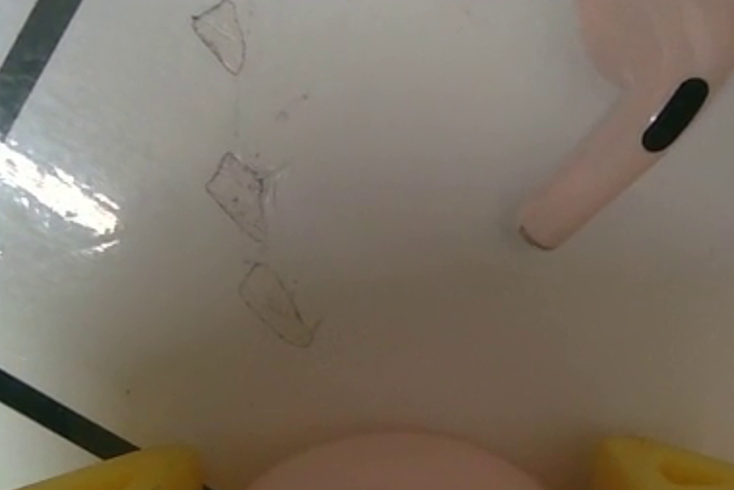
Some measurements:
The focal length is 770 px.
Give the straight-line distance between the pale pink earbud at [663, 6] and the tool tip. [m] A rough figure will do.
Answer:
0.06
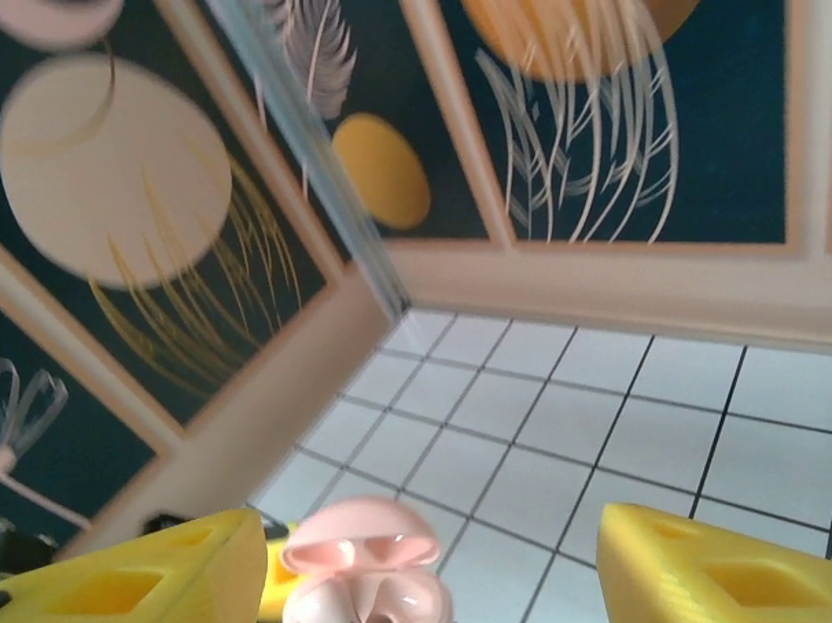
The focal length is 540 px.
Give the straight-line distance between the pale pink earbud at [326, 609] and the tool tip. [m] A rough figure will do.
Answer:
0.08
